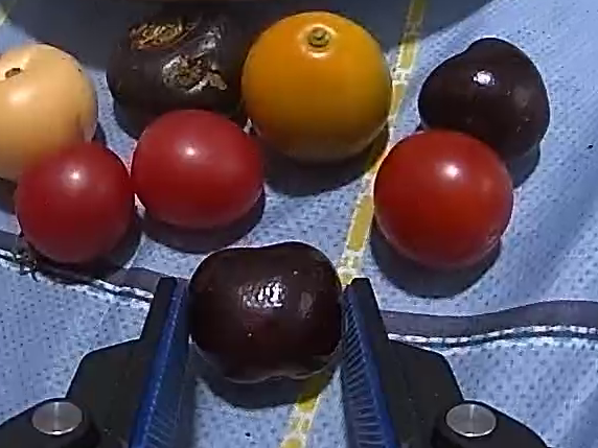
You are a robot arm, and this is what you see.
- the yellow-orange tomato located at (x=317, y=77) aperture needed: 4 centimetres
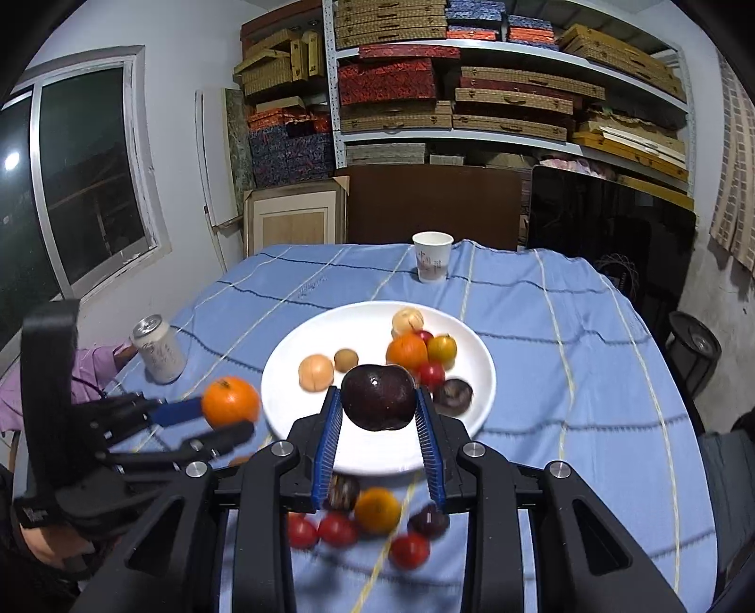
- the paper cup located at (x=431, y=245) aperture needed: 6 centimetres
